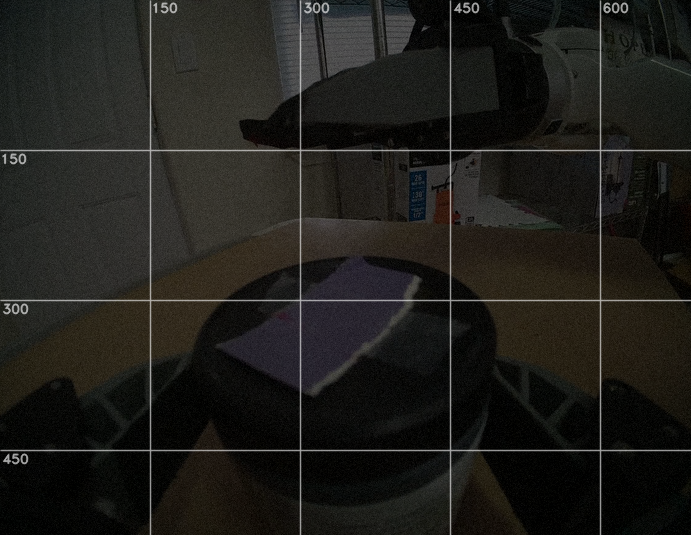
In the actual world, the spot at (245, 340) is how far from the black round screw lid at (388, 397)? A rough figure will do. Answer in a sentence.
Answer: The real-world distance between the spot at (245, 340) and the black round screw lid at (388, 397) is approximately 4 centimeters.
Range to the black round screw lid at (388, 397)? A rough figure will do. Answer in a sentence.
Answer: In this image, the depth of the black round screw lid at (388, 397) is roughly 5 centimeters.
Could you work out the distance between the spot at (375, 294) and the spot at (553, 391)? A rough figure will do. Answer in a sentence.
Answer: The vector from the spot at (375, 294) to the spot at (553, 391) has a length of 5 centimeters.
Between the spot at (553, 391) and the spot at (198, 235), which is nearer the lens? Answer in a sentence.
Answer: Measured from the camera, the closer of the spot at (198, 235) and the spot at (553, 391) is the spot at (553, 391).
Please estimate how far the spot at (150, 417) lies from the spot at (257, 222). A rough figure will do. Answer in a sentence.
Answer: The real-world distance between the spot at (150, 417) and the spot at (257, 222) is approximately 104 centimeters.
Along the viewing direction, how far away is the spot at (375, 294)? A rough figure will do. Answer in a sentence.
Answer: The spot at (375, 294) appears at a camera distance of 8 centimeters.
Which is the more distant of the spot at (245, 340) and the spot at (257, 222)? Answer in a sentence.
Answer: Of the pair the spot at (245, 340) and the spot at (257, 222), the one farther out is the spot at (257, 222).
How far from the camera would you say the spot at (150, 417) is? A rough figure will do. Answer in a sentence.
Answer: The distance from the camera to the spot at (150, 417) is 6 centimeters.
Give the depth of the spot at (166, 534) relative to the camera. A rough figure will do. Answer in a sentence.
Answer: Along the camera's viewing axis, the spot at (166, 534) is 8 centimeters out.
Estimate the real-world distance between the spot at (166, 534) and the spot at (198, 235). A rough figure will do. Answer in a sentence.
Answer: The distance from the spot at (166, 534) to the spot at (198, 235) is 106 centimeters.
